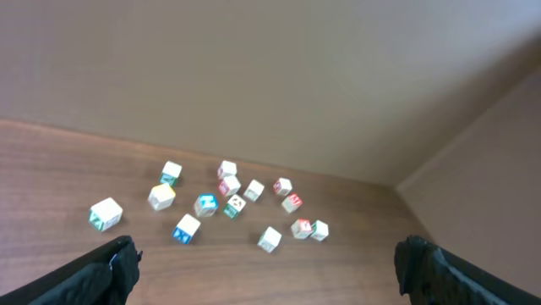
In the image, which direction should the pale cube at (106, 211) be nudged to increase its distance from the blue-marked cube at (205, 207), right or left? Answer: Left
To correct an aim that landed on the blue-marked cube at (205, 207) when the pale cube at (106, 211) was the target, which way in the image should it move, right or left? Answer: Left
